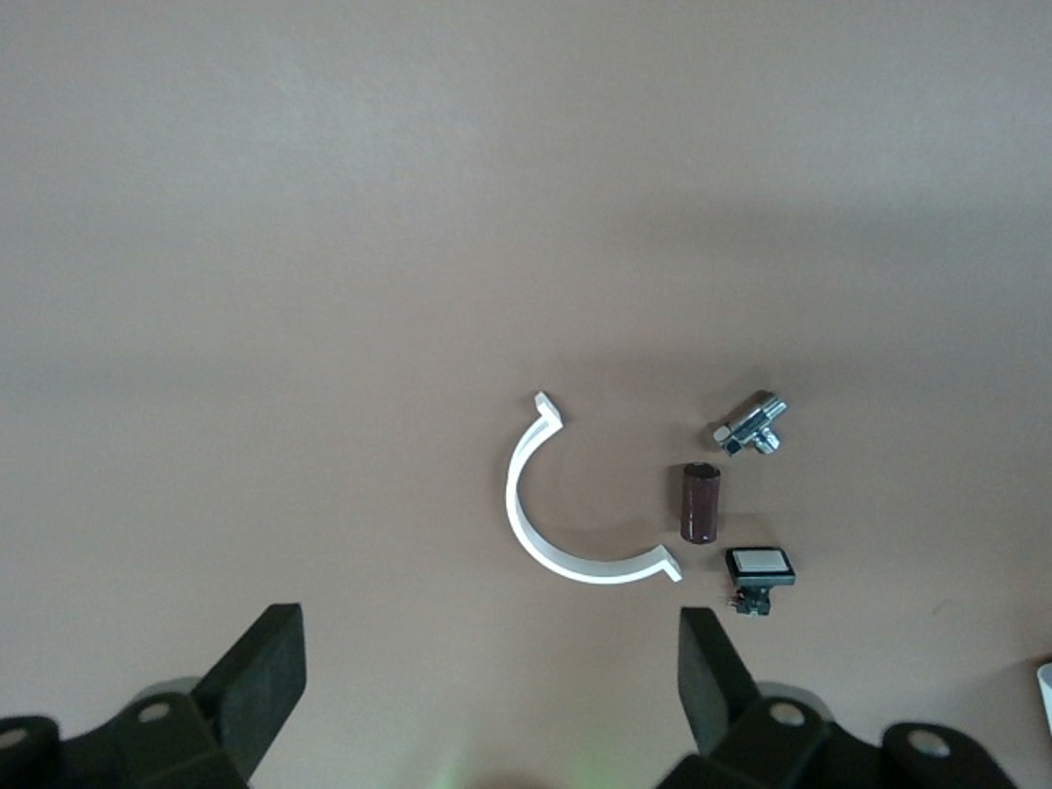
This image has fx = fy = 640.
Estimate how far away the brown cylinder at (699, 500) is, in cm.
53.5
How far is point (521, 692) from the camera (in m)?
0.613
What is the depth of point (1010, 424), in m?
0.508
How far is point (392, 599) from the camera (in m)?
0.581
